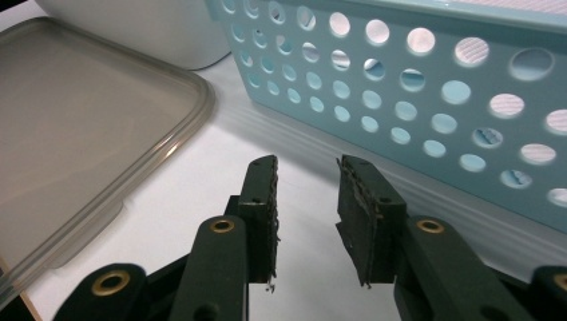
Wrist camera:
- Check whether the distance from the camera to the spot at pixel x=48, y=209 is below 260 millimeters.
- yep
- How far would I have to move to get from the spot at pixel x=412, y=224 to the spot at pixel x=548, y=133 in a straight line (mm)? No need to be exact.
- 59 millimeters
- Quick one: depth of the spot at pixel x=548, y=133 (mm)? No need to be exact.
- 89 millimeters
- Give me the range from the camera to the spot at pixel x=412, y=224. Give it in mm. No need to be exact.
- 70 millimeters
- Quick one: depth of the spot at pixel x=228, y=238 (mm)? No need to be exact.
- 65 millimeters
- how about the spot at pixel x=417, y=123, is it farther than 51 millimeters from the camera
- yep
